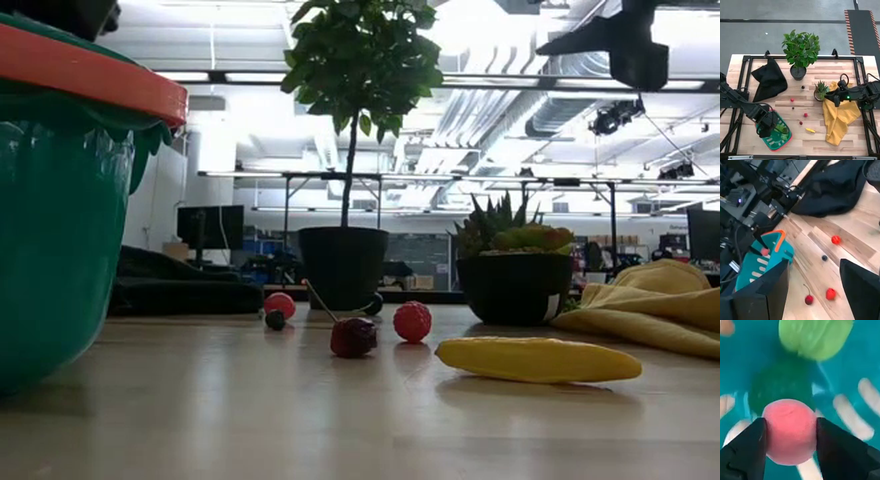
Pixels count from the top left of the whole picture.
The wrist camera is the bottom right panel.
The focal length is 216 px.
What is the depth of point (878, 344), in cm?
18.4
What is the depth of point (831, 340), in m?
0.139
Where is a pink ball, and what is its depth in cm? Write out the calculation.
Position in the image: (789, 431)
Edges: (789, 399), (789, 465)
Size in the image = 465 - 399 = 66 px
Real size ~ 3.2 cm
Depth = focal length * real size / size in the image = 216 * 3.2 / 66 = 10.5 cm
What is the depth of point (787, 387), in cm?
16.6
